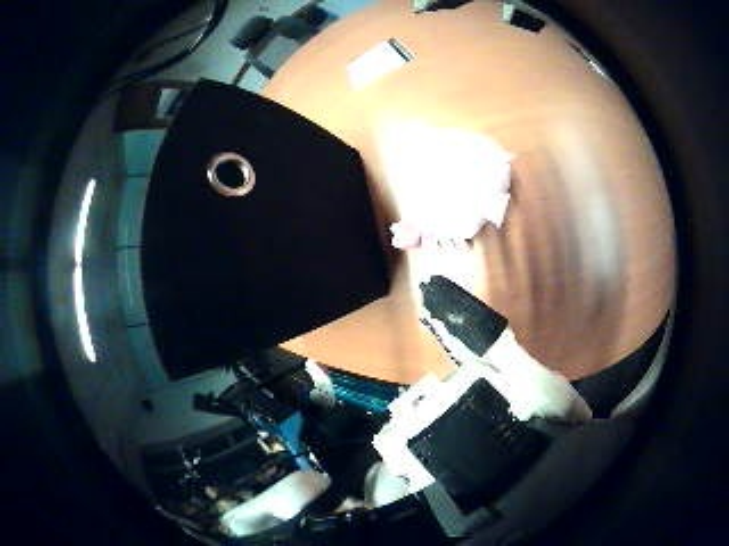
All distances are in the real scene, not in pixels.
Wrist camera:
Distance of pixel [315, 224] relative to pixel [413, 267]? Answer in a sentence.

That's roughly 15.7 centimeters.

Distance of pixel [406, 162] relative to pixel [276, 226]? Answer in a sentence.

That's roughly 22.1 centimeters.

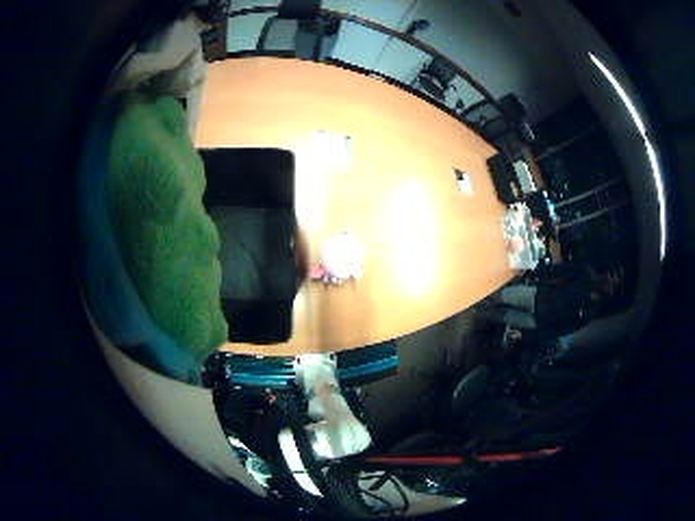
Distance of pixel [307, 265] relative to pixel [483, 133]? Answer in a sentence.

That's roughly 306.9 centimeters.

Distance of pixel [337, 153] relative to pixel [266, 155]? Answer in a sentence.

That's roughly 39.7 centimeters.

